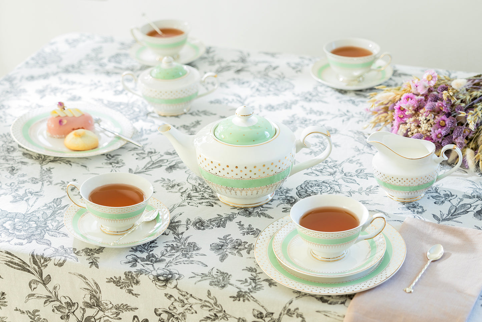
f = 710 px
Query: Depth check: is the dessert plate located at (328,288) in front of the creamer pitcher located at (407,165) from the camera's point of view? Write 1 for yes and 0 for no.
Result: 1
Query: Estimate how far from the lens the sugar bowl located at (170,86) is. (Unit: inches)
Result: 50.5 inches
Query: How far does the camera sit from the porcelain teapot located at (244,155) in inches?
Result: 39.3 inches
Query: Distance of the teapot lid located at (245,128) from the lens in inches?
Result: 40.1 inches
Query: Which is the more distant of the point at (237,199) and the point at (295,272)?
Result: The point at (237,199)
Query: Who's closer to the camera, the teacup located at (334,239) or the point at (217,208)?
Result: The teacup located at (334,239)
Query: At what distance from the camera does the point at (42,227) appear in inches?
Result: 39.8 inches
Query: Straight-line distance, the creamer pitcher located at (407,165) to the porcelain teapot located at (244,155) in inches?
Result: 9.5 inches
